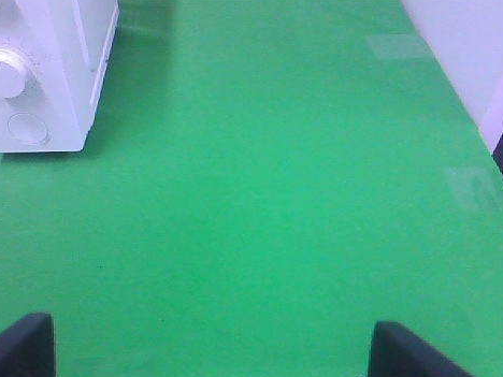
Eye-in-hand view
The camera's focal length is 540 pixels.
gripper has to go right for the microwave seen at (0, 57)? No
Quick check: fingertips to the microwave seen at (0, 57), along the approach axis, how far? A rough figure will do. 35 cm
